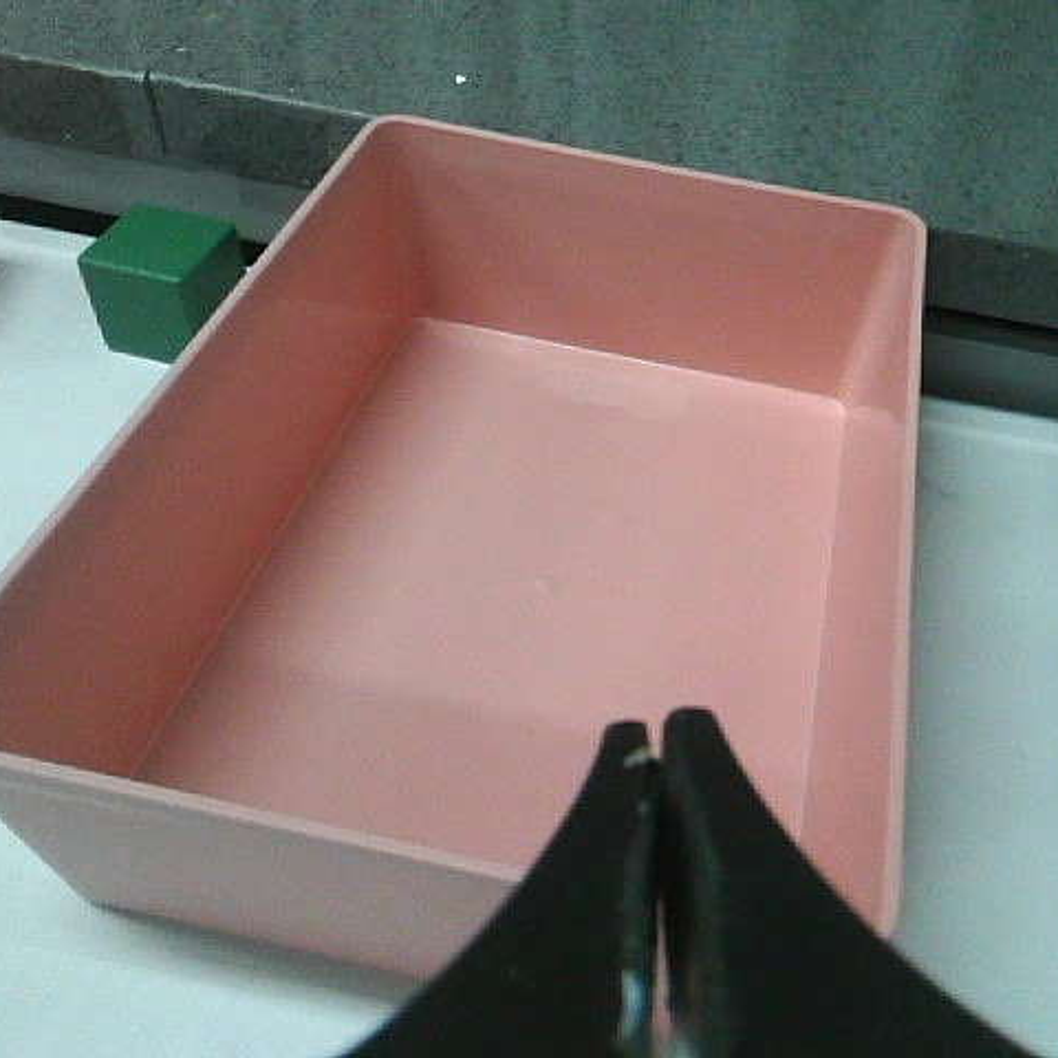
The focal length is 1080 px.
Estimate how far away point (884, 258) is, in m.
0.471
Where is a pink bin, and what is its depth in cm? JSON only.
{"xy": [219, 455], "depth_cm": 37.7}
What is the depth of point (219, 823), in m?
0.254
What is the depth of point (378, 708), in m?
0.381
